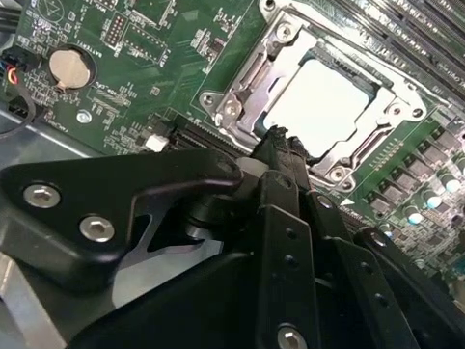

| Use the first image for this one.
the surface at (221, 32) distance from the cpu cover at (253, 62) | 0.8 inches |
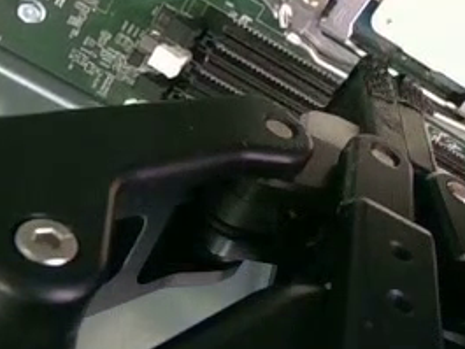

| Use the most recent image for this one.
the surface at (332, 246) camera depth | 3.7 inches |
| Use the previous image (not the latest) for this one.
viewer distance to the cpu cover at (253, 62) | 7.2 inches |
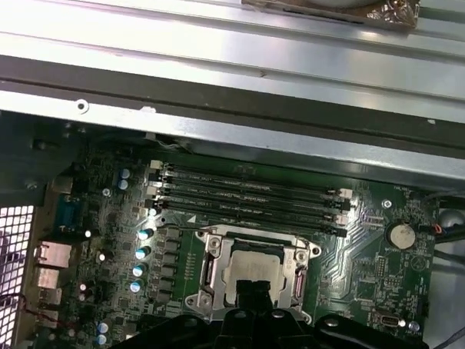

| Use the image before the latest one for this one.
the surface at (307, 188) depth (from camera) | 4.3 inches |
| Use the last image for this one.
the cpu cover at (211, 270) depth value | 9.5 inches |
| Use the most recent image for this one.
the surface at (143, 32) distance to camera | 11.1 inches |
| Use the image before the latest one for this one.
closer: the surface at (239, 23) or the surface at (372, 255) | The surface at (372, 255) |
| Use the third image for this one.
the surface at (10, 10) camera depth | 11.2 inches |
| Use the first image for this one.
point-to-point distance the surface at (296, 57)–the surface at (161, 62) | 2.6 inches |
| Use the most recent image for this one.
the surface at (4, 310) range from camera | 7.8 inches |
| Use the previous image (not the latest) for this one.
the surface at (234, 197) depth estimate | 4.2 inches |
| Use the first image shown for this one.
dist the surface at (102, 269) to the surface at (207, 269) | 0.8 inches |
